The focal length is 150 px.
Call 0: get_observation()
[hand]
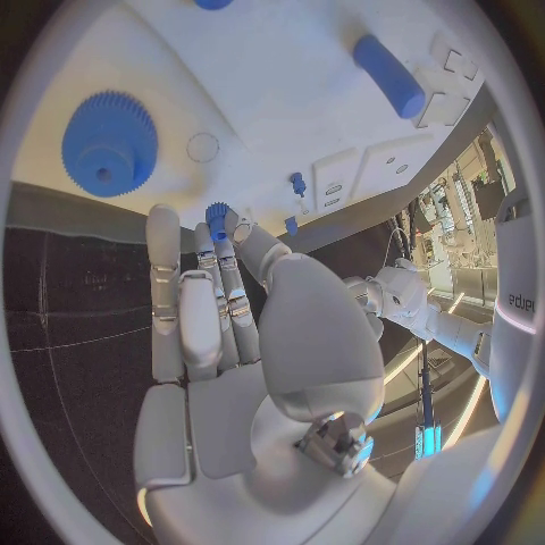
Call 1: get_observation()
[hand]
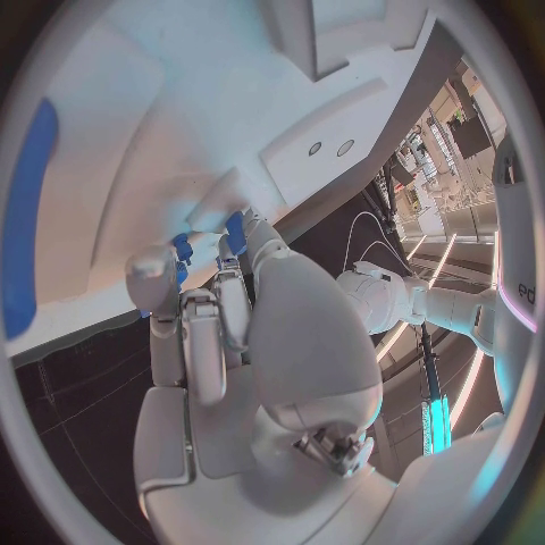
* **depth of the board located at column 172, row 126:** 4.5 cm.
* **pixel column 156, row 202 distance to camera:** 7.1 cm.
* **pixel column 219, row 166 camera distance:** 8.2 cm.
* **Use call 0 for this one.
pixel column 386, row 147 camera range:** 12.2 cm.
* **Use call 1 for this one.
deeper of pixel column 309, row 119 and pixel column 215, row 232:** Pixel column 215, row 232.
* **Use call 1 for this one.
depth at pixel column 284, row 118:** 7.5 cm.
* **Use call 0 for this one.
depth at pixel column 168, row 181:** 10.4 cm.
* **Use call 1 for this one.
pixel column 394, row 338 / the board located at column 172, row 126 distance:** 293.5 cm.
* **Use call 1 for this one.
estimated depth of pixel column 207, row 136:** 6.0 cm.
